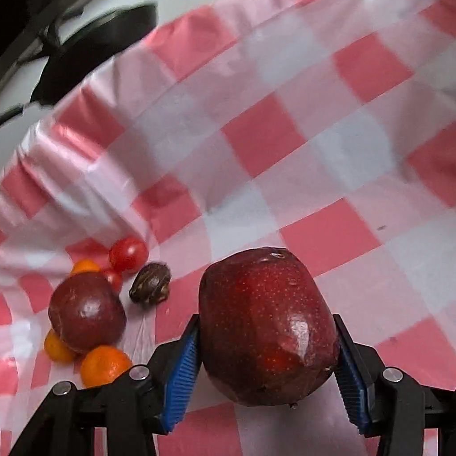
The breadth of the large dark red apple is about five centimetres.
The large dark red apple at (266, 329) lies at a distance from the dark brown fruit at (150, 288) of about fourteen centimetres.
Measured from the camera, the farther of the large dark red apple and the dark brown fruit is the dark brown fruit.
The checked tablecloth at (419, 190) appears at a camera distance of seventeen centimetres.
